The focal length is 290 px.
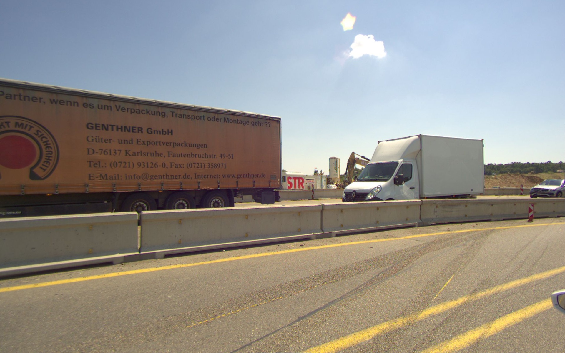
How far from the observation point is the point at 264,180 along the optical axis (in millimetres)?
12082

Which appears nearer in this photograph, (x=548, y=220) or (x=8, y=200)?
(x=8, y=200)

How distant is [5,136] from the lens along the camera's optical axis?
7.45m

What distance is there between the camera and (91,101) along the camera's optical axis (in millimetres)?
8607

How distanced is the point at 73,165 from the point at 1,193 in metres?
1.78

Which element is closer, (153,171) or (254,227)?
(254,227)

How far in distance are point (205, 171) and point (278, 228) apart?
16.8 ft

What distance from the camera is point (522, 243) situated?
664 cm

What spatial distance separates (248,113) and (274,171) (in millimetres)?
2546

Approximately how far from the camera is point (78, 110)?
8395 millimetres

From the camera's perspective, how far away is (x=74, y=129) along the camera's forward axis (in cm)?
831

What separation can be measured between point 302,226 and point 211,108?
629 centimetres

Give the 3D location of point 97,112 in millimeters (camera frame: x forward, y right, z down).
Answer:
(8686, -5620, -1899)

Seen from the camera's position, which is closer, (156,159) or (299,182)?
(156,159)

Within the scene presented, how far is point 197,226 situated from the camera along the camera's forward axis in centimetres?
554

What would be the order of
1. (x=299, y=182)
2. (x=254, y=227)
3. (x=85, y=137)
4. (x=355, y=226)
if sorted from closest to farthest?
(x=254, y=227) → (x=355, y=226) → (x=85, y=137) → (x=299, y=182)

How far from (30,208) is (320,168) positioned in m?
39.8

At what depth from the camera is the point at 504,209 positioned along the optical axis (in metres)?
11.4

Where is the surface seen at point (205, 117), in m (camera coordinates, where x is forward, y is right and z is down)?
(10.70, -2.93, -2.18)

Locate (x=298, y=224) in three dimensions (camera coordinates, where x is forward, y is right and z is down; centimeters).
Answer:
(680, 32, 105)

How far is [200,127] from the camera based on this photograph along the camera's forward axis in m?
10.5

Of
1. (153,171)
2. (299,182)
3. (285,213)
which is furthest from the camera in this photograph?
(299,182)

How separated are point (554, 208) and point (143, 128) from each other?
56.7 feet
